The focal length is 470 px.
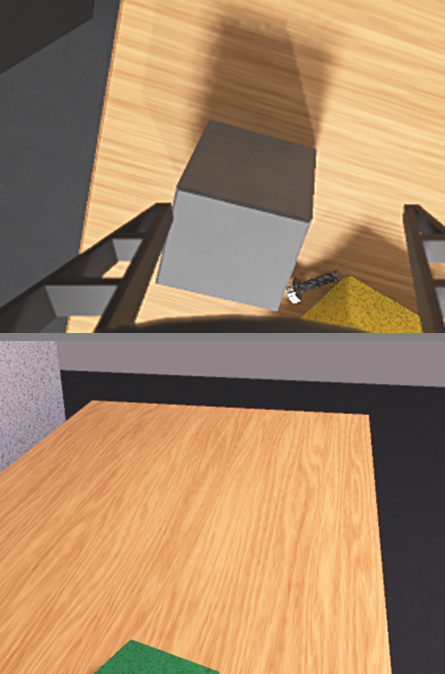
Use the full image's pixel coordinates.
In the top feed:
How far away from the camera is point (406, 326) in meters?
0.246

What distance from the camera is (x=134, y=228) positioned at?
0.127 meters

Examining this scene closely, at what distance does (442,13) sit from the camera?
0.164m

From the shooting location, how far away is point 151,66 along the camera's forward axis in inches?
8.10
